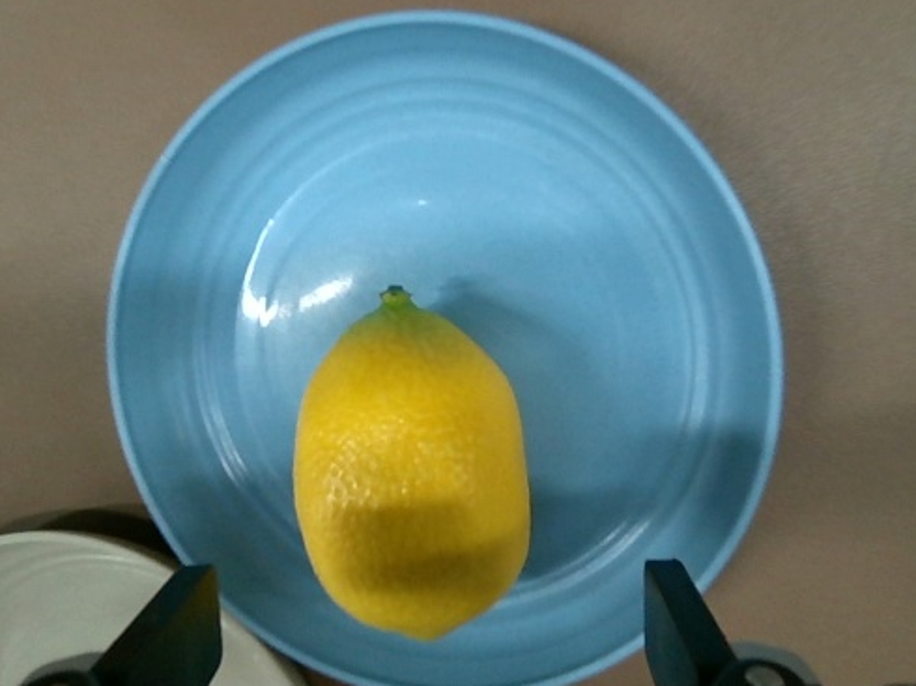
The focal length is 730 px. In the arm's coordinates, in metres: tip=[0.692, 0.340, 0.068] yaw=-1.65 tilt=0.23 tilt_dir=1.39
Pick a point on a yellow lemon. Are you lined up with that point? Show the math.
Yellow lemon: at (412, 464)
Going straight down, the gripper lands at: (435, 567)
Gap right in the picture ≈ -0.006 m
Gap up in the picture ≈ 0.024 m
Picture right, in the arm's axes = (cos(yaw), sin(yaw)) = (cos(-1.65), sin(-1.65)) = (-0.079, -0.997)
Picture up, in the arm's axes = (-sin(yaw), cos(yaw)) = (0.997, -0.079)
Move = gap right × picture right + gap up × picture up = -0.006 × (-0.079, -0.997) + 0.024 × (0.997, -0.079) = (0.024, 0.004) m
Goal = tip + move = (0.692, 0.340) + (0.024, 0.004) = (0.716, 0.344) m
Length of the move = √(0.024² + 0.004²) = 0.024 m
Lined up (within 0.02 m)? 0.024 ≥ 0.02, so no
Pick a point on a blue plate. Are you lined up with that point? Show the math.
Blue plate: at (627, 230)
Going straight down, the gripper lands at: (435, 567)
Gap right in the picture ≈ 0.041 m
Gap up in the picture ≈ 0.076 m
Picture right, in the arm's axes = (cos(yaw), sin(yaw)) = (cos(-1.65), sin(-1.65)) = (-0.079, -0.997)
Picture up, in the arm's axes = (-sin(yaw), cos(yaw)) = (0.997, -0.079)
Move = gap right × picture right + gap up × picture up = 0.041 × (-0.079, -0.997) + 0.076 × (0.997, -0.079) = (0.073, -0.047) m
Goal = tip + move = (0.692, 0.340) + (0.073, -0.047) = (0.765, 0.293) m
Length of the move = √(0.073² + (-0.047)²) = 0.087 m
Lined up (within 0.02 m)? 0.087 ≥ 0.02, so no
